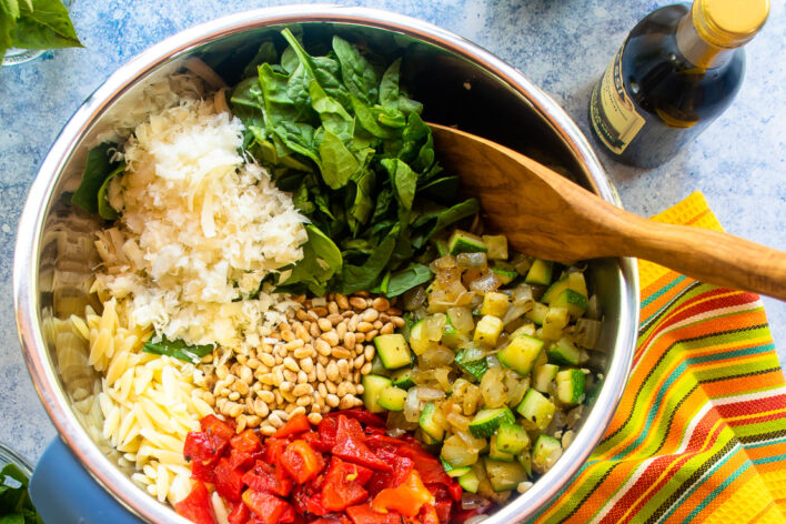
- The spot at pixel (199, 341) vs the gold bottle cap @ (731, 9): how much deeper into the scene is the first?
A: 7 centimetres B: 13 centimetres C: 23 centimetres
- A: 7 centimetres
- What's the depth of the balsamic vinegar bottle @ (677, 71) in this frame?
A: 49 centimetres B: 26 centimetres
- A: 49 centimetres
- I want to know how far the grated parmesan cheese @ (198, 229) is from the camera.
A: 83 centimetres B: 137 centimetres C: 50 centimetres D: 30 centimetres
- C: 50 centimetres
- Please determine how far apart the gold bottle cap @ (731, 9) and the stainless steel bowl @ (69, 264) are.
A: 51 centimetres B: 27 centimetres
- B: 27 centimetres
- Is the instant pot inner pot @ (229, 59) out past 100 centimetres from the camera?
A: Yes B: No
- B: No
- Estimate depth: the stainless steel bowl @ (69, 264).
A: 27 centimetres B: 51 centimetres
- B: 51 centimetres
